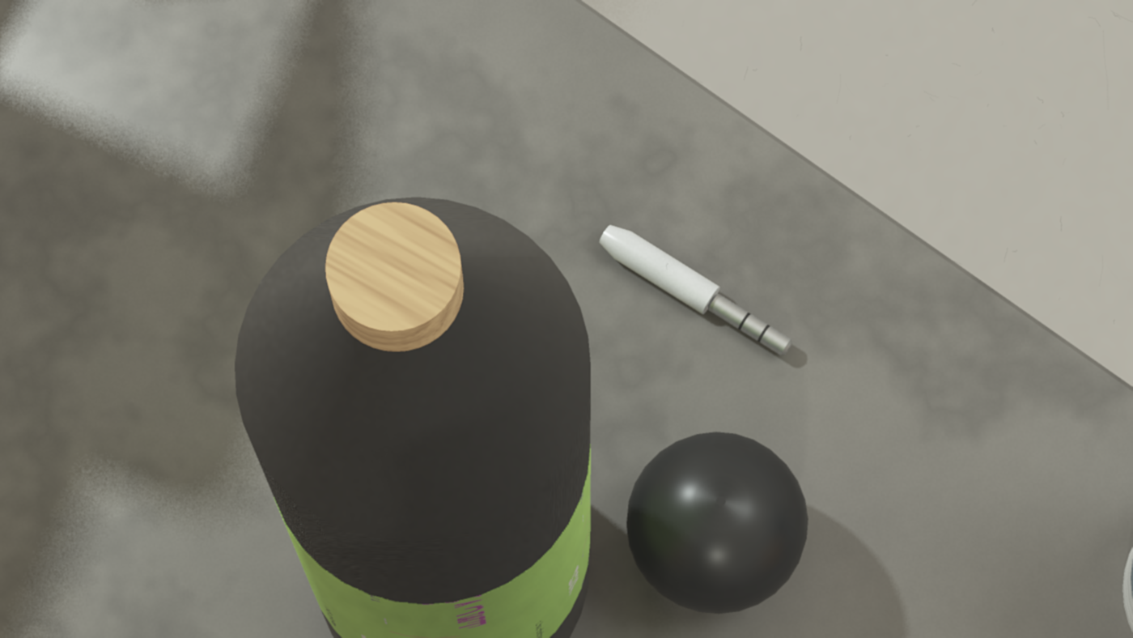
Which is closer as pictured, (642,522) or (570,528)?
(570,528)

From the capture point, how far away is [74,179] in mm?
1001

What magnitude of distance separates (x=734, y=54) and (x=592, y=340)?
0.81 metres

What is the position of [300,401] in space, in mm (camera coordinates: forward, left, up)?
(709, 63, -19)

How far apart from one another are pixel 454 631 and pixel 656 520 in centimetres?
10.1

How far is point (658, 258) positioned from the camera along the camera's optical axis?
0.98 m

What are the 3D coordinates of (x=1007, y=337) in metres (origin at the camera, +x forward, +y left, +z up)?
(0.983, -0.145, -0.006)

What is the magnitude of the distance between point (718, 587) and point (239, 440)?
0.555 ft

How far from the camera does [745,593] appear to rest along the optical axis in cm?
91.9

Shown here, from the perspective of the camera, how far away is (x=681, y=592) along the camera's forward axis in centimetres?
92.0

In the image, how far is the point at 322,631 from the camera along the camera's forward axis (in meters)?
0.96

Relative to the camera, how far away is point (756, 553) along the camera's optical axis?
0.91 m

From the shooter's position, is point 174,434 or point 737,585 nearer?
point 737,585

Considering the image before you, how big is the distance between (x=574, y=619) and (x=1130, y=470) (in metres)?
0.19

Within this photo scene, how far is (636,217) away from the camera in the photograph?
99.6cm

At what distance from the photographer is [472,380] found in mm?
696

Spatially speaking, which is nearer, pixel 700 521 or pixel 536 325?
pixel 536 325
